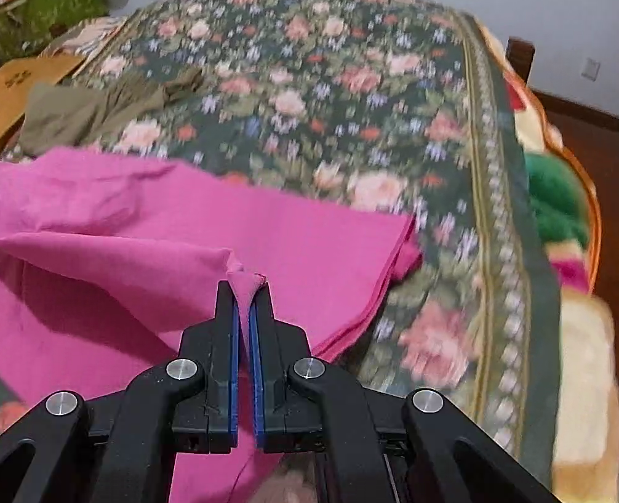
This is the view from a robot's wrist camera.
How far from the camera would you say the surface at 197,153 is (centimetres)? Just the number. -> 35.9
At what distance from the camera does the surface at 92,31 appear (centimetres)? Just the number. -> 83.9
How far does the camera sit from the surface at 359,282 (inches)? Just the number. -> 9.9
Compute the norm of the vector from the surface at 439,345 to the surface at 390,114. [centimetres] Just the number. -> 30.0
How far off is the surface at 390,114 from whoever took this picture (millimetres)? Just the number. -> 432
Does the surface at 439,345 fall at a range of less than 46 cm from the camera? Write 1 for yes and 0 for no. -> 1
